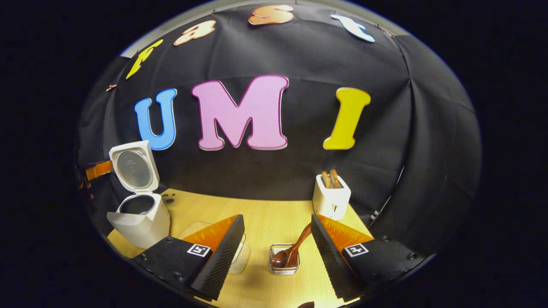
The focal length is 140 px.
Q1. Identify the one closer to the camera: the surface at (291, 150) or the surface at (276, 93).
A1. The surface at (276, 93).

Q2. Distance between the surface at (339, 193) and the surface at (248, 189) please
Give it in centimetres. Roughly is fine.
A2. 42 centimeters.

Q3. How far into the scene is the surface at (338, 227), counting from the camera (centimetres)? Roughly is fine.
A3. 10 centimeters.

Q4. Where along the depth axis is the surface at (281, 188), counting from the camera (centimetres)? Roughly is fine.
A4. 65 centimeters.

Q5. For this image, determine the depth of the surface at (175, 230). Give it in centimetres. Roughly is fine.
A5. 39 centimeters.

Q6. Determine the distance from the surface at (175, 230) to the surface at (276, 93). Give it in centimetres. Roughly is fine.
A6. 74 centimeters.

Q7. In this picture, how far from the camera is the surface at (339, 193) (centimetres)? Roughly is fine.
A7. 46 centimeters.

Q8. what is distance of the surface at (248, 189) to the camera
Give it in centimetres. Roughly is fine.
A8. 65 centimeters.

